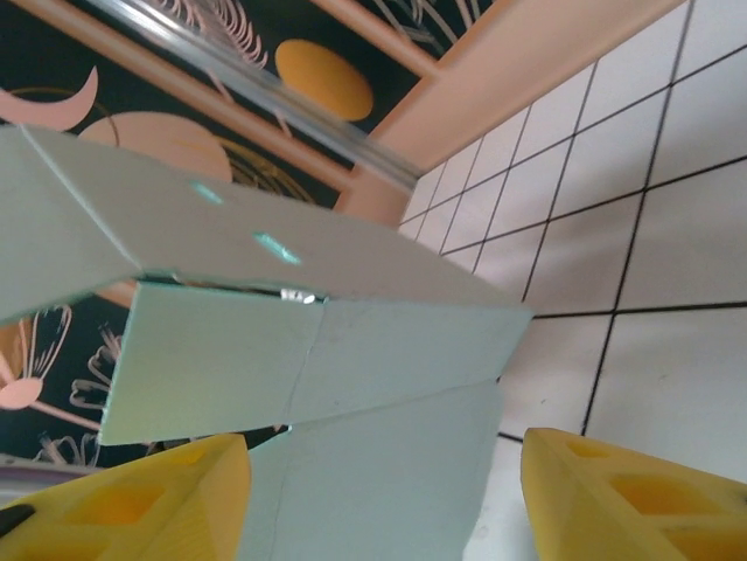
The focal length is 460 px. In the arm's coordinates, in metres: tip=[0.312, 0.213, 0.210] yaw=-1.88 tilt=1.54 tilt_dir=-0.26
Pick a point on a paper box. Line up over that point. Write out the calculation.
Paper box: at (284, 312)
Going straight down, the gripper lands at: (383, 455)
Gap right in the image: about 0.001 m
Gap up in the image: about 0.028 m
Image right, in the arm's axes = (cos(yaw), sin(yaw)) = (cos(-1.88), sin(-1.88)) = (-0.304, -0.953)
Image up, in the arm's axes = (-sin(yaw), cos(yaw)) = (0.953, -0.304)
Move = gap right * image right + gap up * image up = 0.001 * (-0.304, -0.953) + 0.028 * (0.953, -0.304) = (0.026, -0.009) m
New position = tip + move = (0.312, 0.213) + (0.026, -0.009) = (0.338, 0.204) m
Distance to move = sqrt(0.026^2 + (-0.009)^2) = 0.028 m
Already lined up (within 0.02 m)? 0.028 >= 0.02, so no
